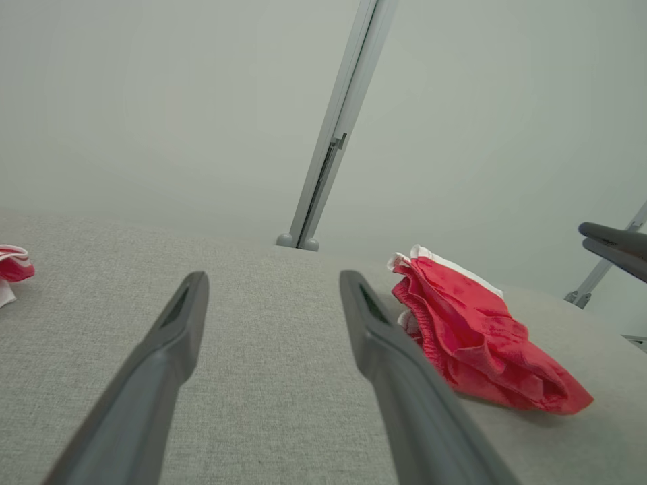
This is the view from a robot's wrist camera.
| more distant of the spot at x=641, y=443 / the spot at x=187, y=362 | the spot at x=641, y=443 |
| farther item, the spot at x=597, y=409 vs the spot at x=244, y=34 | the spot at x=244, y=34 |
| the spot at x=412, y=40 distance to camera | 68 cm |
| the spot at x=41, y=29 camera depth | 49 cm |
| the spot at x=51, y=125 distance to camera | 56 cm |
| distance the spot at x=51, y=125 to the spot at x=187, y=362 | 73 cm |
